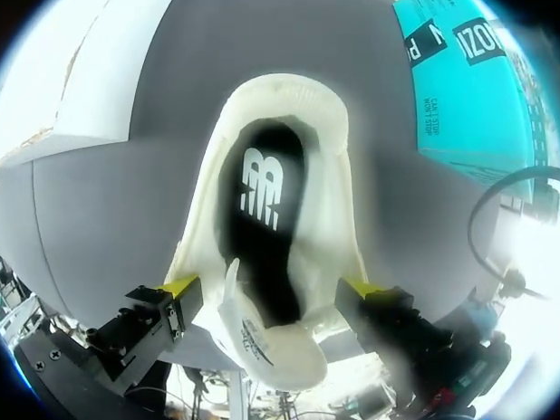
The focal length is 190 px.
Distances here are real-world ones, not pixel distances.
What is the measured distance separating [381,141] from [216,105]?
0.571 ft

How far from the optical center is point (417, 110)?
0.567 feet

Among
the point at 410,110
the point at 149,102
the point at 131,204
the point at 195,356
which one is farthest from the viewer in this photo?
the point at 195,356

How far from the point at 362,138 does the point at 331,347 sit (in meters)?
0.318

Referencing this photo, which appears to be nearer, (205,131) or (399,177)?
(205,131)

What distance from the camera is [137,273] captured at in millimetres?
173

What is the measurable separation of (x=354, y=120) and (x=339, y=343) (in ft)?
1.090

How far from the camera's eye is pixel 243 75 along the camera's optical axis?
143mm

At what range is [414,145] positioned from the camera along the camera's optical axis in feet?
0.617

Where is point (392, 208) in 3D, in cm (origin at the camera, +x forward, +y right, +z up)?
(20.3, 13.7, 0.2)

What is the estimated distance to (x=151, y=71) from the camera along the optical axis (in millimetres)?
123

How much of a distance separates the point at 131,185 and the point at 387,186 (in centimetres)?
27.7

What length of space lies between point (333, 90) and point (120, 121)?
0.688 ft

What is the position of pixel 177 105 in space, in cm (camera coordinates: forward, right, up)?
(14.0, -9.5, 9.8)

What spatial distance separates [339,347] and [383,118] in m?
0.356

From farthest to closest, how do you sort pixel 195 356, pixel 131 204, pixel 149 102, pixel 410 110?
1. pixel 195 356
2. pixel 410 110
3. pixel 131 204
4. pixel 149 102

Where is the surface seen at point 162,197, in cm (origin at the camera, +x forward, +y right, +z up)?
(15.9, -11.3, 1.2)

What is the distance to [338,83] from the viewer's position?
0.158 meters

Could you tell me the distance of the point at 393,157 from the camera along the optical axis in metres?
0.187

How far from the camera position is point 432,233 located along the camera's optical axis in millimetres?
230

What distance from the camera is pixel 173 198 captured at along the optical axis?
16.1cm

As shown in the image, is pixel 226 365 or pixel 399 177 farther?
pixel 226 365
